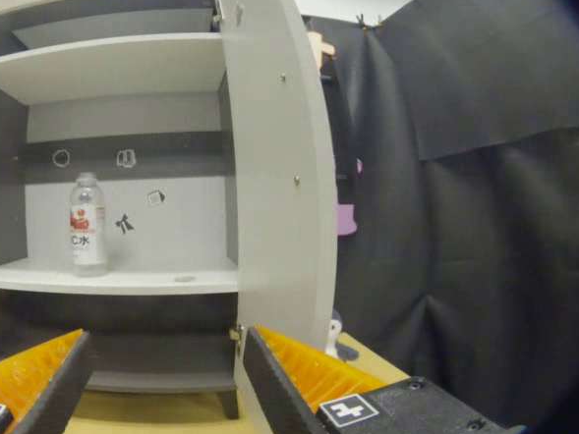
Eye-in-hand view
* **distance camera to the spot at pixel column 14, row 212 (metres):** 0.490
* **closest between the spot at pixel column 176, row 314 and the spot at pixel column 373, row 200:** spot at pixel column 176, row 314
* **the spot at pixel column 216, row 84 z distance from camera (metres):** 0.632
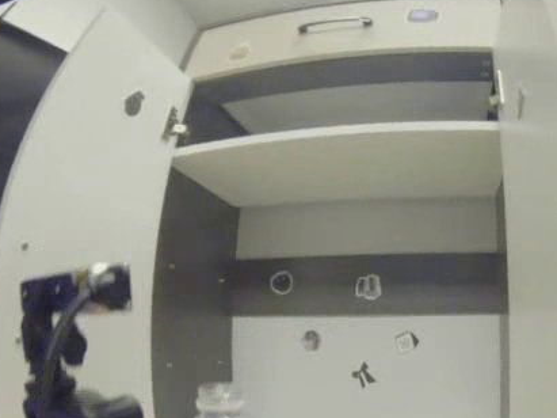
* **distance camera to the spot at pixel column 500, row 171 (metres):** 0.579
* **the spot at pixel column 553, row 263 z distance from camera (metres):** 0.250
